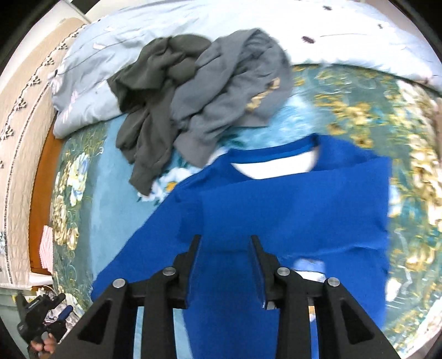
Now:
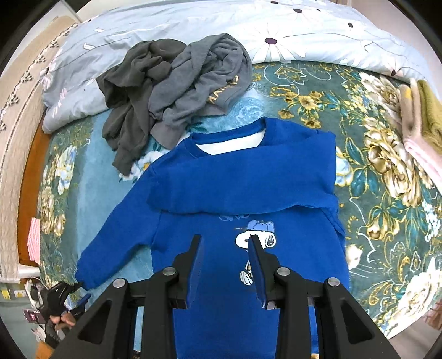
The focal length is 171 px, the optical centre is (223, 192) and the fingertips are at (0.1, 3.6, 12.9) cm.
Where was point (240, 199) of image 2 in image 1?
[288, 235]
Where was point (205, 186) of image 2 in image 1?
[248, 219]
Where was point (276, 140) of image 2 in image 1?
[330, 163]
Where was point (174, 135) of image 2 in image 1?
[205, 150]
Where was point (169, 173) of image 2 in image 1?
[202, 200]
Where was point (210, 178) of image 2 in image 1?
[254, 210]
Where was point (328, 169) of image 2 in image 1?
[383, 202]
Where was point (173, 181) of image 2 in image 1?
[207, 209]
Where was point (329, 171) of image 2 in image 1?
[384, 204]
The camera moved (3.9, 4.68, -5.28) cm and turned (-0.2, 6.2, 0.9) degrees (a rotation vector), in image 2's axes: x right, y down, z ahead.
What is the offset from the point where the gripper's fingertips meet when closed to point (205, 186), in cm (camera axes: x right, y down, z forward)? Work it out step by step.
Same point in image 1: (248, 219)
Lens distortion: small
Corrected for the turn = (248, 219) rotated by (0.2, -6.2, -0.9) degrees = (230, 218)
Parallax in y = 218 - 186 = 32 px
Pixels from centre = 218 - 192 = 26 px
Depth = (focal length * move down - pixels from centre * move ahead) / parallax = (171 * 4.68 - 26 * (-5.28)) / 32 = (800.28 - (-137.28)) / 32 = 937.56 / 32 = 29.3 cm
Right of the camera = (x - centre x) * depth / focal length = (205 - 223) * 29.3 / 171 = -3.1 cm
Down from the camera = (y - centre y) * depth / focal length = (186 - 192) * 29.3 / 171 = -1.0 cm
From the fingertips = (right, down, depth) - fingertips = (-3.1, -1.0, 29.3) - (0.1, 3.6, 12.9) = (-3.2, -4.6, 16.4) cm
If I closed now, would that point be between the fingertips? no
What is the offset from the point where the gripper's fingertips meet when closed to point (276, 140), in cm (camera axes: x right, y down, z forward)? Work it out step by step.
Same point in image 1: (330, 163)
Lens distortion: too large to triangulate
Depth by eye: about 28.4 cm
Right of the camera: about 9.4 cm
Down from the camera: about -9.3 cm
From the fingertips = (right, down, depth) - fingertips = (9.4, -9.3, 28.4) - (0.1, 3.6, 12.9) = (9.3, -12.9, 15.5) cm
If I closed now, would that point be between the fingertips? no
